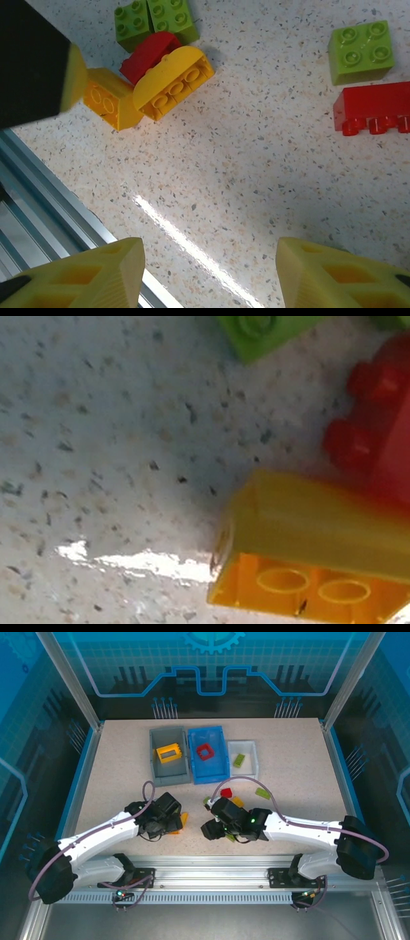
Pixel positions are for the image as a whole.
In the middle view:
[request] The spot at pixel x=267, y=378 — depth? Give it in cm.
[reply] 13.9 centimetres
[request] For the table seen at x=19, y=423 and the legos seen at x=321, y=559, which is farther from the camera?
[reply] The table
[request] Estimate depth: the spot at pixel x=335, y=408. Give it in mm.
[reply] 141 millimetres
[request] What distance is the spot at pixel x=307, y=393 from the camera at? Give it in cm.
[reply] 14.0 centimetres
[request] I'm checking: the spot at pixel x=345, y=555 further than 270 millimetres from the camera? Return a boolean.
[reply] False
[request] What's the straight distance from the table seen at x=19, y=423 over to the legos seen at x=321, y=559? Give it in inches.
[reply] 3.3 inches
